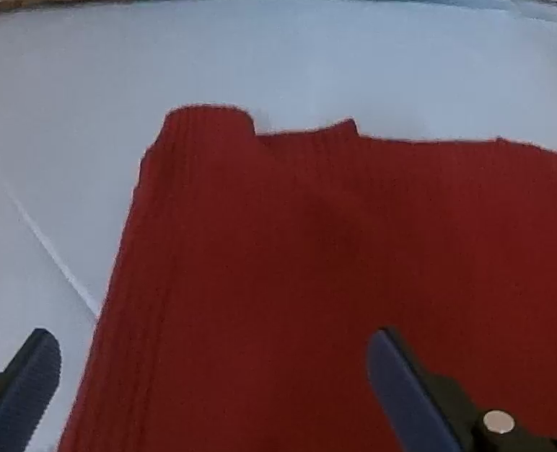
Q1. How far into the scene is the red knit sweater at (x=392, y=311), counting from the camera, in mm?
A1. ~238 mm

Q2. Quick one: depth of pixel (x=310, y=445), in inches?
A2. ~7.3 in

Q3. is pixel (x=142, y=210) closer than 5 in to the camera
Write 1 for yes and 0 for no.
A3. 0

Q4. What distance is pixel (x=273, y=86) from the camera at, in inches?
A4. ~16.2 in

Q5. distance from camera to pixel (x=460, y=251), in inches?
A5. ~10.7 in

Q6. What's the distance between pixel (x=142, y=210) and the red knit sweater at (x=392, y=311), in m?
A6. ~0.157 m

